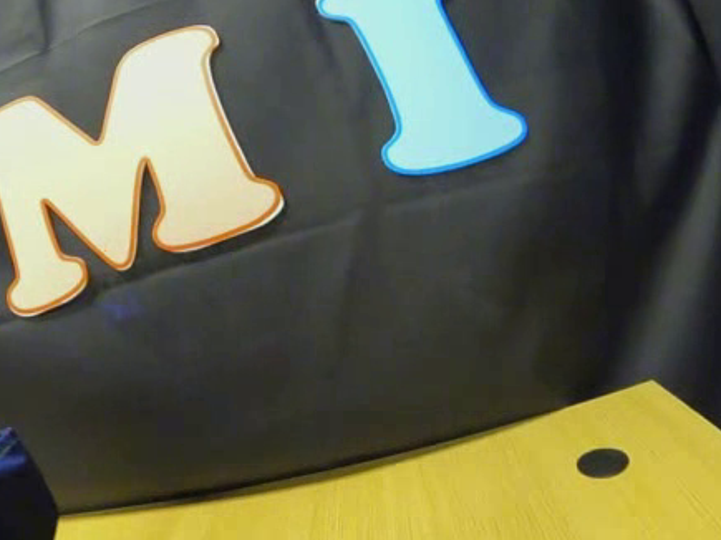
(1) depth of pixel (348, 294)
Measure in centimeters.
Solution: 57.8 cm.
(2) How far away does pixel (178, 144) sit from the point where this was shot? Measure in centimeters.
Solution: 55.8 cm.
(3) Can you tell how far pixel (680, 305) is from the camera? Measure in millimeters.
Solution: 604 mm.
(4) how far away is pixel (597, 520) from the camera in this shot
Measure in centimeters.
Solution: 38.3 cm.
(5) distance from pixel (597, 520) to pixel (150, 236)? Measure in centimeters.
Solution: 56.3 cm.
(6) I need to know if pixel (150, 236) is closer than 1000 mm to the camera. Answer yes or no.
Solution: Yes.
